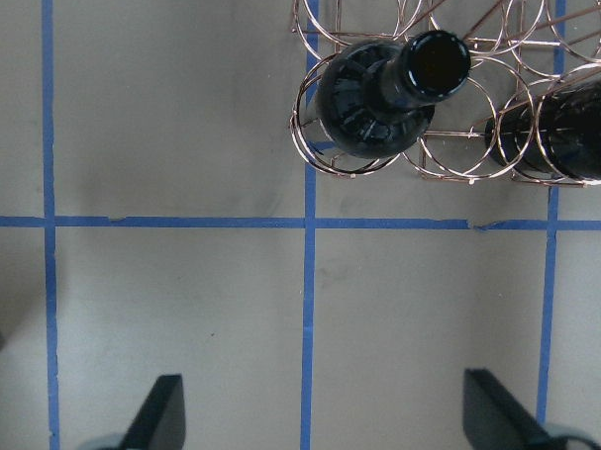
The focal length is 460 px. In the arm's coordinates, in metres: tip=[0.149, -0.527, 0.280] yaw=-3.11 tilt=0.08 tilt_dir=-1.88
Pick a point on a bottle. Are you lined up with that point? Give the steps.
Bottle: pixel (379, 89)
Where the gripper would land: (292, 269)
Error right in the picture ≈ 0.037 m
Error up in the picture ≈ 0.117 m
Picture right, in the arm's axes = (cos(yaw), sin(yaw)) = (cos(-3.11), sin(-3.11)) = (-1.000, -0.032)
Picture up, in the arm's axes = (-sin(yaw), cos(yaw)) = (0.032, -1.000)
Move = error right * picture right + error up * picture up = 0.037 * (-1.000, -0.032) + 0.117 * (0.032, -1.000) = (-0.033, -0.118) m
New position = tip + move = (0.149, -0.527) + (-0.033, -0.118) = (0.116, -0.645) m
Length of the move = sqrt((-0.033)^2 + (-0.118)^2) = 0.123 m
Lined up (within 0.02 m)? 0.123 >= 0.02, so no
